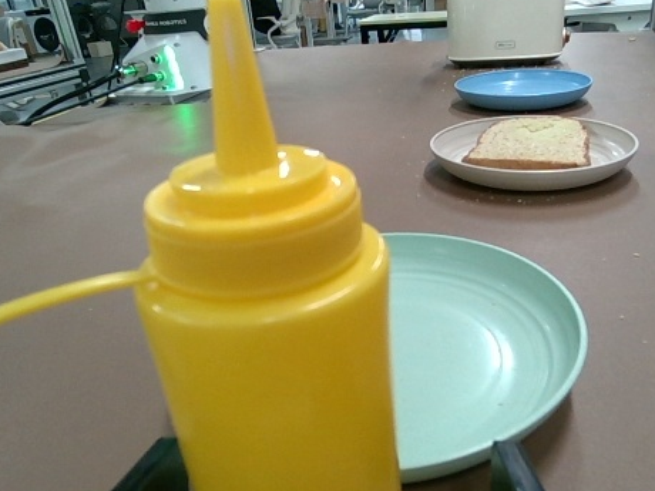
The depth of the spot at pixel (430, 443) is 224 mm.
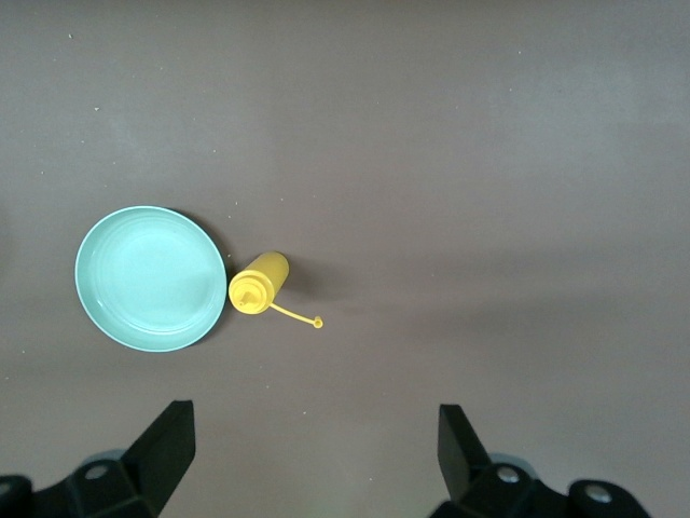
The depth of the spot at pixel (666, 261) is 583 mm.
